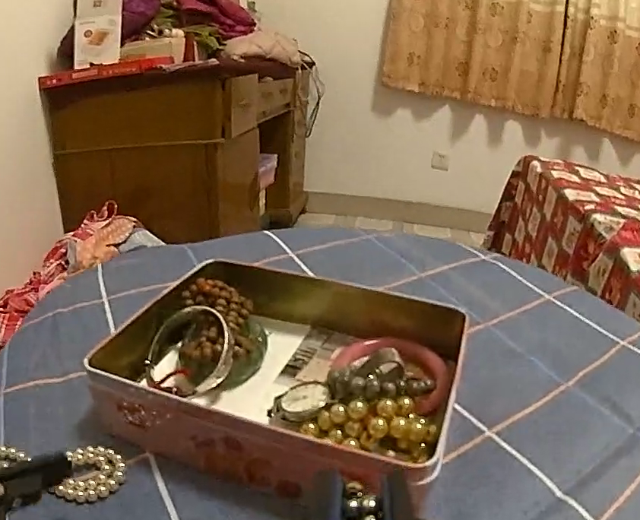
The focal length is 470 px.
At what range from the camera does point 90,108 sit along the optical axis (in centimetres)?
120.8

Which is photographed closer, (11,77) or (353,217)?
(11,77)

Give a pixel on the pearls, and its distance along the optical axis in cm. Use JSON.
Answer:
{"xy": [93, 480], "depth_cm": 20.8}

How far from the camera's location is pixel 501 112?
6.948 feet

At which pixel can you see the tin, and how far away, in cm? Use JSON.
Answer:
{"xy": [217, 449], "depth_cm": 21.2}

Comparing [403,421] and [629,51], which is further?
[629,51]

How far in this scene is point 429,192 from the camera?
2370mm

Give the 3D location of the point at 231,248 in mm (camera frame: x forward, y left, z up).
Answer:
(471, 90, 13)

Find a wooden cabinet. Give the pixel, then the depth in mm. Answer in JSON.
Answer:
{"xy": [172, 153], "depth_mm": 1234}

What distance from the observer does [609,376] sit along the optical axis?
0.302m

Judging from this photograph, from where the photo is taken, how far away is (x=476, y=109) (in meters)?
2.140

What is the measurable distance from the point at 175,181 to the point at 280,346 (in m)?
1.053

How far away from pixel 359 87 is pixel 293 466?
87.92 inches

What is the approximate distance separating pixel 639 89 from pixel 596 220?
1669 mm

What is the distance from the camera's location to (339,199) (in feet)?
8.025

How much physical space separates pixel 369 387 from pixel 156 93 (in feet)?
3.835

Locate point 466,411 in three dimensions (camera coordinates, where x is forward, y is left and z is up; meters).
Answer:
(0.274, -0.093, -0.094)

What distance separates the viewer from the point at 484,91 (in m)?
2.026

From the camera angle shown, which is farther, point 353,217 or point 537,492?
point 353,217

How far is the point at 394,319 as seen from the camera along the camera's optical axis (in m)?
0.323
